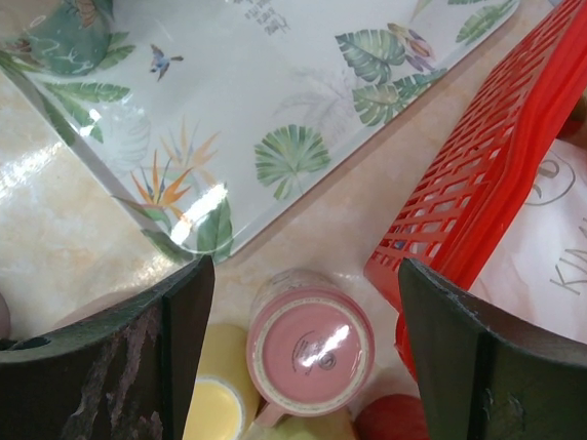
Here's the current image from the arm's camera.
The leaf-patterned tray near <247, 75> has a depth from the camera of 37.4 cm.
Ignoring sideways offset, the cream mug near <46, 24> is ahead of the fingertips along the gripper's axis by 19.3 cm.
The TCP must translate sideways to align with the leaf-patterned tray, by 6.0 cm to the left.
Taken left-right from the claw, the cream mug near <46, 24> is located 18.0 cm to the left.
